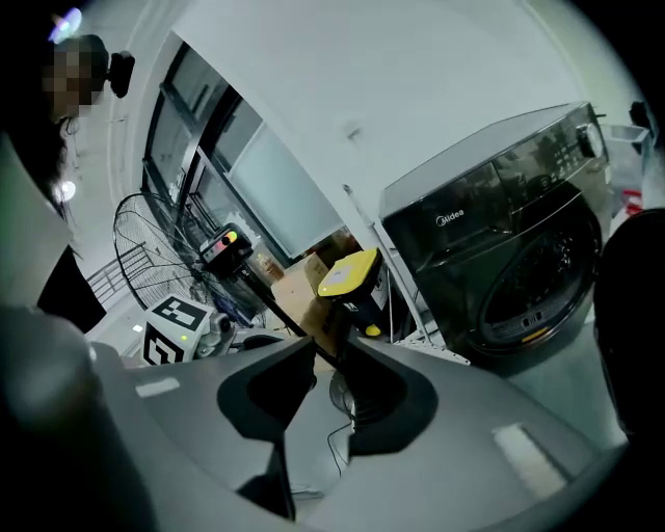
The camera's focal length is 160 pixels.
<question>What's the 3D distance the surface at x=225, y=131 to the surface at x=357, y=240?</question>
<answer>roughly 1.911 metres</answer>
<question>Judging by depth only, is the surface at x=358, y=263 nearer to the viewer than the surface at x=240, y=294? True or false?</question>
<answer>true</answer>
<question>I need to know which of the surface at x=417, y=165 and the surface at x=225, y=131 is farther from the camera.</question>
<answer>the surface at x=225, y=131</answer>
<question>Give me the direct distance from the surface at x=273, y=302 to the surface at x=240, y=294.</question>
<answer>roughly 2.225 metres</answer>
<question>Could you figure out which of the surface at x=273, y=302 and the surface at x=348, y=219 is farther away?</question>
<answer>the surface at x=348, y=219</answer>
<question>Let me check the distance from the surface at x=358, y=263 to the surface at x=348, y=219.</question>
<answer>roughly 0.303 metres</answer>
